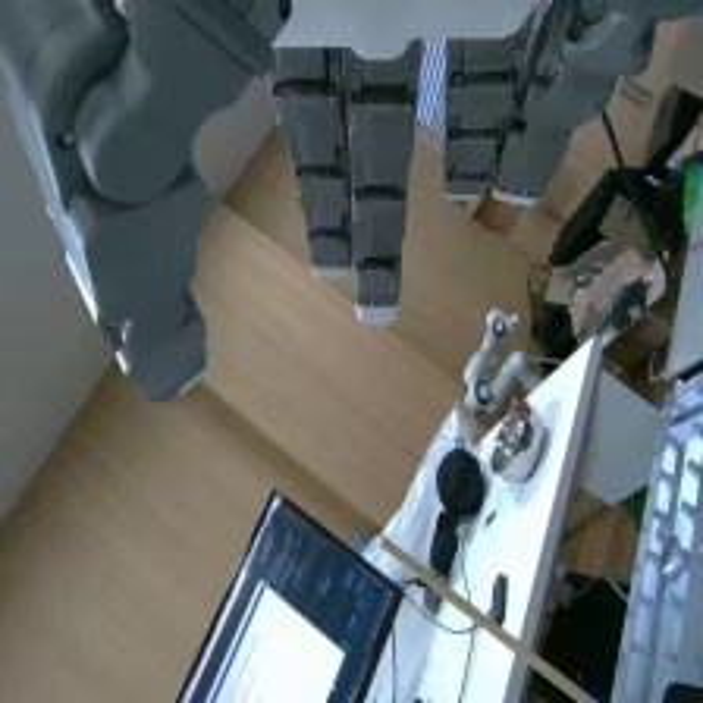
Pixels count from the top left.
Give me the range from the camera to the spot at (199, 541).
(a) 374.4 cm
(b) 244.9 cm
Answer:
b
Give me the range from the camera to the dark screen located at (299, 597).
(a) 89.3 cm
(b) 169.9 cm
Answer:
a
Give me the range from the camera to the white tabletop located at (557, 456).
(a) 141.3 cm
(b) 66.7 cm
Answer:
b
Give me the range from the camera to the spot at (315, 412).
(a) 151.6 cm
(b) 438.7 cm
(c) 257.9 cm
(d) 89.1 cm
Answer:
c
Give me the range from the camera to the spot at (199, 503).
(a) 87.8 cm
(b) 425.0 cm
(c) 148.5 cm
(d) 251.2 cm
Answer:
d
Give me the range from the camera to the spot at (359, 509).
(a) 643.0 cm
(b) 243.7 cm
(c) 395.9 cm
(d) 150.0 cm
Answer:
b
